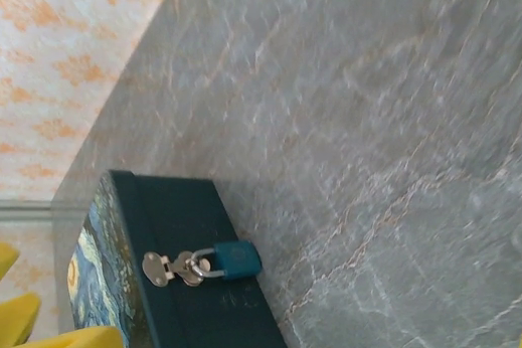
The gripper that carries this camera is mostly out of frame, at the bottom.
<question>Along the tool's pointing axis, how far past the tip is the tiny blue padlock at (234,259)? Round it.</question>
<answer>about 14 centimetres</answer>
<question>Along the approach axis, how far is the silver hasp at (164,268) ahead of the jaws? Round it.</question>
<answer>about 11 centimetres</answer>
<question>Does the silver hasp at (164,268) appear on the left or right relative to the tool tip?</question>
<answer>left</answer>
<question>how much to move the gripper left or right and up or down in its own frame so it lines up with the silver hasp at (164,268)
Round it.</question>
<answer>9 centimetres left; 6 centimetres down</answer>
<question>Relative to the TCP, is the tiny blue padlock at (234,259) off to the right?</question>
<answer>no</answer>
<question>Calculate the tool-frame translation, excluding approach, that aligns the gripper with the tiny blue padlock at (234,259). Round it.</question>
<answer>5 centimetres left; 7 centimetres down</answer>
